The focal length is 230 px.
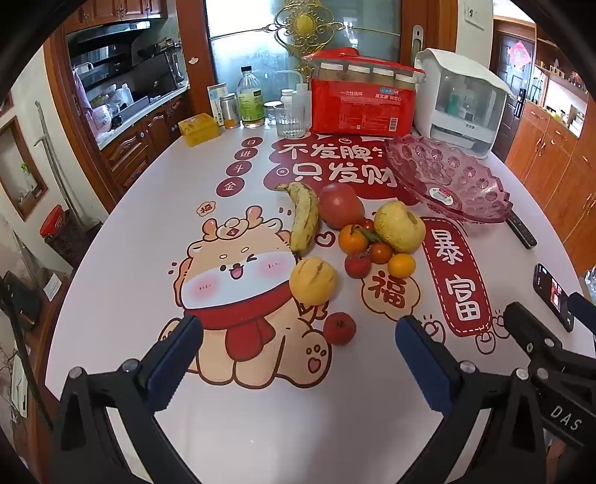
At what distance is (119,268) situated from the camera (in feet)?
1.010

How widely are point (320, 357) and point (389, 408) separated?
0.096 meters

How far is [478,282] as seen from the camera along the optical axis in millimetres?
263

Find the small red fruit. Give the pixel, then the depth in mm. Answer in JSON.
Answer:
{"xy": [339, 328], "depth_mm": 216}

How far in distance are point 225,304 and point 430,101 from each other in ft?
2.200

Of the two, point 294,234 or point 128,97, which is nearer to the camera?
point 294,234

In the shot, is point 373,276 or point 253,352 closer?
point 253,352

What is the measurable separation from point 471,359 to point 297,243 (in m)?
0.274

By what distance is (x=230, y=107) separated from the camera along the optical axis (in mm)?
574

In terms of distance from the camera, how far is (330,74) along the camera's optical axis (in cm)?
41.8

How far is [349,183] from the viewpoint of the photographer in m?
0.408

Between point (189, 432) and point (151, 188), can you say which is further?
point (151, 188)

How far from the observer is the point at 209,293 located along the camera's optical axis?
0.276 meters

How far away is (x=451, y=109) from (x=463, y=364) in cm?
66.6

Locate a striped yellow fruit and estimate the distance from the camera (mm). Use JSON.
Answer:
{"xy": [314, 281], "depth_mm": 227}

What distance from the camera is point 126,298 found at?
0.273m

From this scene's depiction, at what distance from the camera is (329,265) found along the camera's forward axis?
0.238 m

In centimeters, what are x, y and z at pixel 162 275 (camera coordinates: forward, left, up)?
(29.7, 19.8, -3.4)

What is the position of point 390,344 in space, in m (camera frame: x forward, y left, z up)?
(0.227, -0.105, -0.103)
